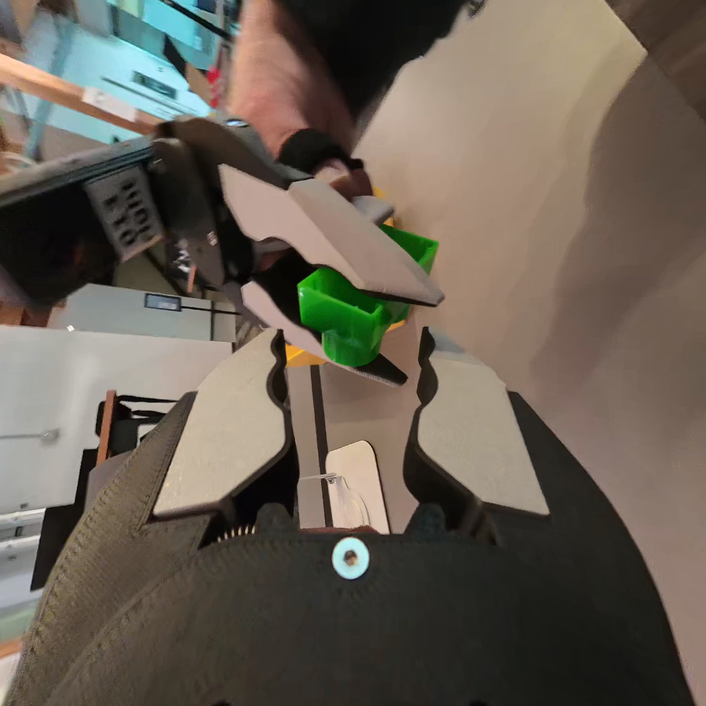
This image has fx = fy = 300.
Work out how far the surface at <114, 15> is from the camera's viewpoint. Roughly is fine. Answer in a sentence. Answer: That's 178 inches.
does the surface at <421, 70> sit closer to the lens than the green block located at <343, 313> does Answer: No.
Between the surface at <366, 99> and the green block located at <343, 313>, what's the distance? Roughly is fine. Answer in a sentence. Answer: It's about 7 inches.
